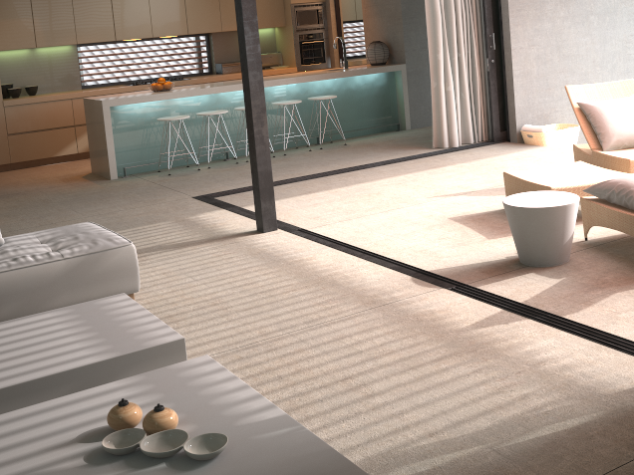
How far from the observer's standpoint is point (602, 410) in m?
3.50

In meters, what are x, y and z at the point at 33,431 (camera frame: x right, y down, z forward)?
(-0.99, 0.67, 3.28)

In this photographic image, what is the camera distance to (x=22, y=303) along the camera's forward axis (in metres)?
5.01

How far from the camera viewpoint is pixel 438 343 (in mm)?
4350

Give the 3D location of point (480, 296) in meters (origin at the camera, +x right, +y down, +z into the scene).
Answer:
(0.91, 0.32, 4.95)

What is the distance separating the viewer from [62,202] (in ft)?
29.4

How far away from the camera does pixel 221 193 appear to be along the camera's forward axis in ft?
28.3

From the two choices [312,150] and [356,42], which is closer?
[312,150]

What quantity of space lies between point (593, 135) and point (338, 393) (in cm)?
466

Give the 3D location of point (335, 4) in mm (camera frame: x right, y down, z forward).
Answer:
(270, -3547, 13144)

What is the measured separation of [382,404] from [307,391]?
1.22 feet

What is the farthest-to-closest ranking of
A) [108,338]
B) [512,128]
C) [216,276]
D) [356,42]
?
[356,42]
[512,128]
[216,276]
[108,338]

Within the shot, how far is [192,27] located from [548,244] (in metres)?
8.44

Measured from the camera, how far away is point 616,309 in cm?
459

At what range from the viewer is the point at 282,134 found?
10693 millimetres

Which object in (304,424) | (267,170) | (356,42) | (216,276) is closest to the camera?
(304,424)

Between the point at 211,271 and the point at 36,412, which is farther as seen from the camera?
the point at 211,271

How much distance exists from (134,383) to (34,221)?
4.97m

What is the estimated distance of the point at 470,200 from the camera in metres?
7.38

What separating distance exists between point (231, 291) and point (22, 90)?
7.66 m

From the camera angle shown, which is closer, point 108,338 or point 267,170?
point 108,338

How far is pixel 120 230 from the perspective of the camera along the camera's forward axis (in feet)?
24.5

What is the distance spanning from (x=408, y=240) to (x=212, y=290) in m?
1.52
